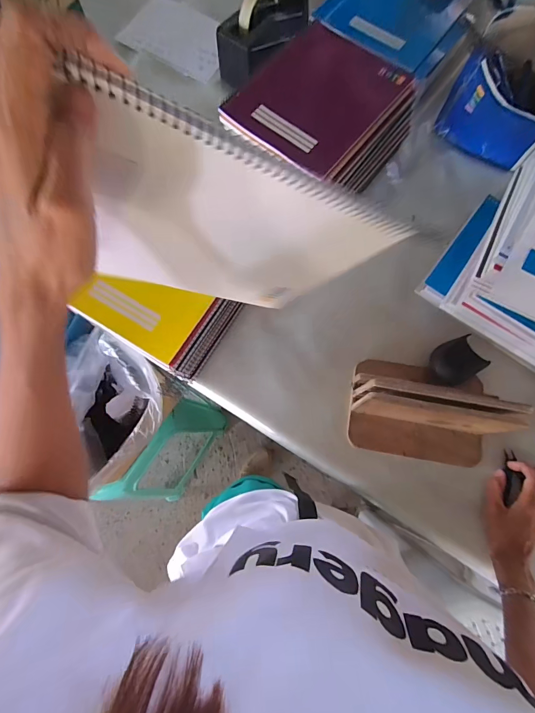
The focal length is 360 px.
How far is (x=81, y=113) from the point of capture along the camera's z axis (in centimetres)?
17.2

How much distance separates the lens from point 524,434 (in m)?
0.555

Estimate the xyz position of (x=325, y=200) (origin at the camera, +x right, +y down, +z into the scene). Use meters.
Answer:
(0.040, -0.107, 0.245)

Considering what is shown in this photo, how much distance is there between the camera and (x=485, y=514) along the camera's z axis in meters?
0.492

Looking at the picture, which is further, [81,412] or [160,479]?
[160,479]

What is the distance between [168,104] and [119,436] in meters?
0.621

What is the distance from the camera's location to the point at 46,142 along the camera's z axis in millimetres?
161

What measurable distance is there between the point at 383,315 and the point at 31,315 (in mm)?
536

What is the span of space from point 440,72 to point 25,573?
0.891 meters

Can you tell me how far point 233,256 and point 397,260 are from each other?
1.281 feet

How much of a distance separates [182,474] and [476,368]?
3.356 feet

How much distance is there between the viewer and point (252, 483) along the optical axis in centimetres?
64.0

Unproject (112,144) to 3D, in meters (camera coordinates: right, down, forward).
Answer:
(-0.087, -0.119, 0.200)

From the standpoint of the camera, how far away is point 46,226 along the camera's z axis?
0.168 metres

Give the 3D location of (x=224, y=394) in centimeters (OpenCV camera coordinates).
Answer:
(-6.7, 5.9, 56.1)

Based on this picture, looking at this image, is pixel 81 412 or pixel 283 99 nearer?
pixel 283 99

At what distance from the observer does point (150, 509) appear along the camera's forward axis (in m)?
1.228

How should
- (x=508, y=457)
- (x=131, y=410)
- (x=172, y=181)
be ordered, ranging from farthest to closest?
1. (x=131, y=410)
2. (x=508, y=457)
3. (x=172, y=181)

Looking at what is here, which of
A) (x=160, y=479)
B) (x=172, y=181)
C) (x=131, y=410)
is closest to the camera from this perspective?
(x=172, y=181)

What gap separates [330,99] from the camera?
1.769ft

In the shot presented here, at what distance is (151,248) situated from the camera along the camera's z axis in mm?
306

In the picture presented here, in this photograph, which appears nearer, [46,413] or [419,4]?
[46,413]

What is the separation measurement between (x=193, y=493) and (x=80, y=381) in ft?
2.464
